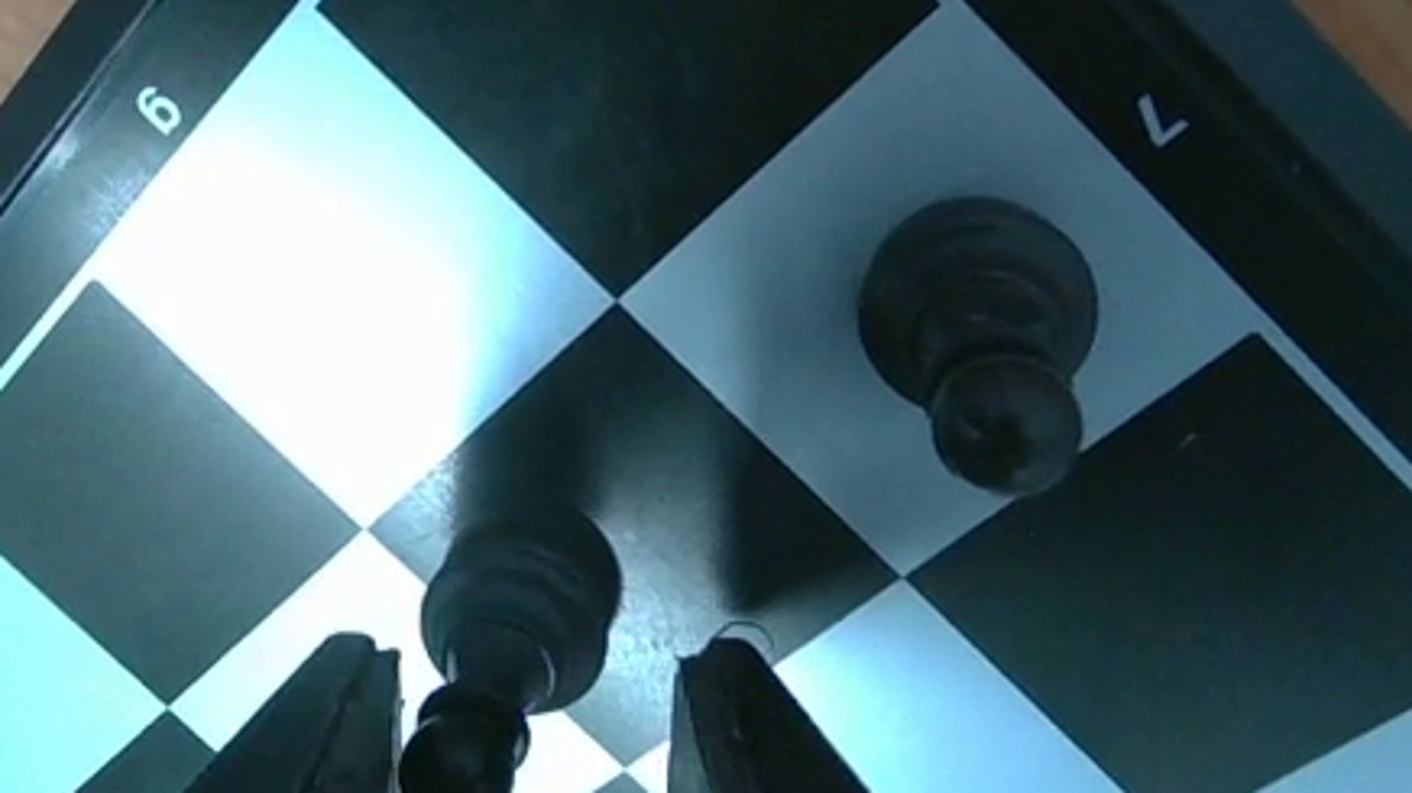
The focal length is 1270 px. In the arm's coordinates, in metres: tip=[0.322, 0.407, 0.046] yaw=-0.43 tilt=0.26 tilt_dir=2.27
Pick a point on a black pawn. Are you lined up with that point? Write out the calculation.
Black pawn: pixel (506, 632)
Going straight down, the gripper lands at: (546, 706)
Gap right in the image: about -0.005 m
Gap up in the image: about 0.003 m
Image right, in the arm's axes = (cos(yaw), sin(yaw)) = (cos(-0.43), sin(-0.43)) = (0.909, -0.417)
Image up, in the arm's axes = (-sin(yaw), cos(yaw)) = (0.417, 0.909)
Move = gap right * image right + gap up * image up = -0.005 * (0.909, -0.417) + 0.003 * (0.417, 0.909) = (-0.003, 0.005) m
New position = tip + move = (0.322, 0.407) + (-0.003, 0.005) = (0.319, 0.412) m
Length of the move = sqrt((-0.003)^2 + 0.005^2) = 0.006 m
Lined up (within 0.02 m)? 0.006 < 0.02, so yes
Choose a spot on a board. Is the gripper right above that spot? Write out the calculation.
Board: pixel (565, 1)
Going straight down, the gripper lands at: (546, 706)
Gap right in the image: about -0.002 m
Gap up in the image: about 0.051 m
Image right, in the arm's axes = (cos(yaw), sin(yaw)) = (cos(-0.43), sin(-0.43)) = (0.909, -0.417)
Image up, in the arm's axes = (-sin(yaw), cos(yaw)) = (0.417, 0.909)
Move = gap right * image right + gap up * image up = -0.002 * (0.909, -0.417) + 0.051 * (0.417, 0.909) = (0.019, 0.047) m
New position = tip + move = (0.322, 0.407) + (0.019, 0.047) = (0.341, 0.454) m
Length of the move = sqrt(0.019^2 + 0.047^2) = 0.051 m
Lined up (within 0.02 m)? 0.051 >= 0.02, so no
